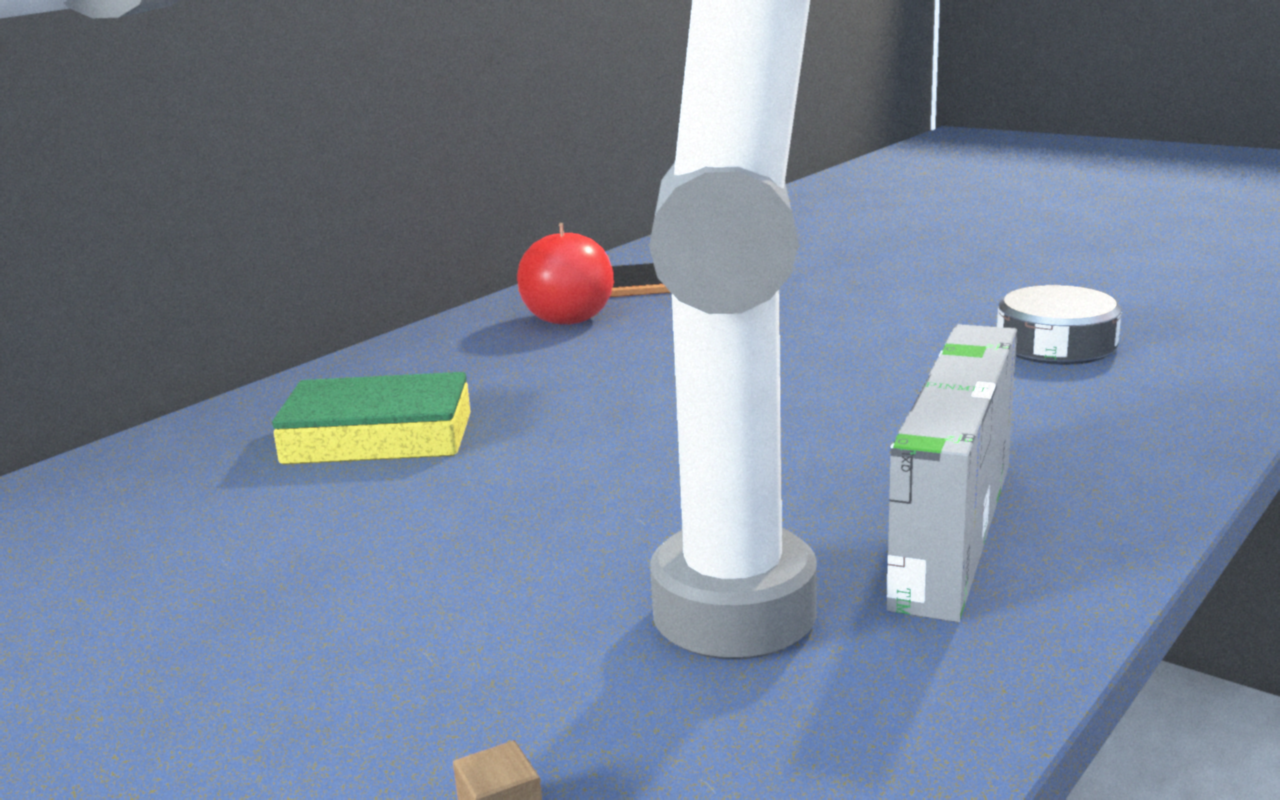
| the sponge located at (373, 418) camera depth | 78.8 centimeters |
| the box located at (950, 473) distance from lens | 56.4 centimeters |
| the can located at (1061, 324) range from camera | 87.8 centimeters |
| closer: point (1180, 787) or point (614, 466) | Point (614, 466) |
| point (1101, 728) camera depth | 53.9 centimeters |
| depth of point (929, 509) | 57.5 centimeters |
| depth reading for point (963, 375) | 64.6 centimeters |
